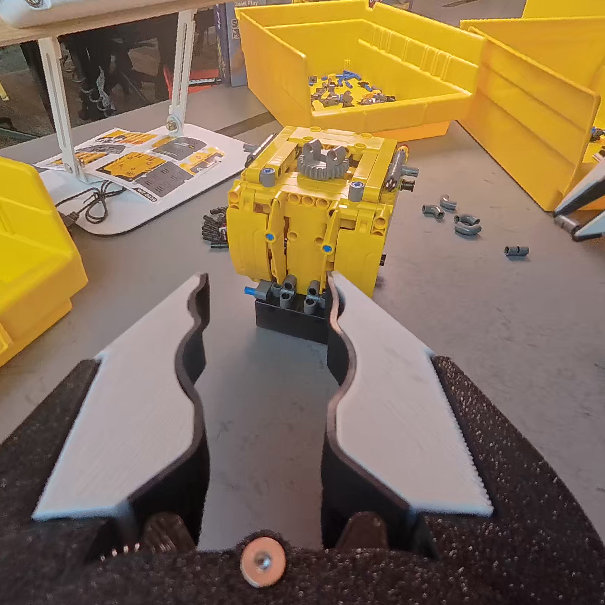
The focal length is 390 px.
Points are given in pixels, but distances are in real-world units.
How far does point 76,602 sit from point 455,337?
0.858 feet

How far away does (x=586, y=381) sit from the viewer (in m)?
0.250

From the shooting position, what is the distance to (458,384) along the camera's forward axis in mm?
90

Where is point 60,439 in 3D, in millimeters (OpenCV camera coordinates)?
(-46, 26, 69)

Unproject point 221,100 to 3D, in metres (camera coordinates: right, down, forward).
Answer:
(-0.127, -0.307, 0.595)

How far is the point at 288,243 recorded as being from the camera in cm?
22.6

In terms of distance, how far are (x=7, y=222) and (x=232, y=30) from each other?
0.500 m

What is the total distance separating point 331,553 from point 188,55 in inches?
18.57

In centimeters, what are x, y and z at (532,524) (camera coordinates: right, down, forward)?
(3.5, 3.5, 6.2)

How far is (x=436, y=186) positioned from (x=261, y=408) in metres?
0.314

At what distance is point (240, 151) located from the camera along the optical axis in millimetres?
461

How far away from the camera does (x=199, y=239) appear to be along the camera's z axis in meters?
0.341

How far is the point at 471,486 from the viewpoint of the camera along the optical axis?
0.067m

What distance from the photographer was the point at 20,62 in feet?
9.490

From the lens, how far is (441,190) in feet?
1.369

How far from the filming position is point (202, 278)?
0.129 meters
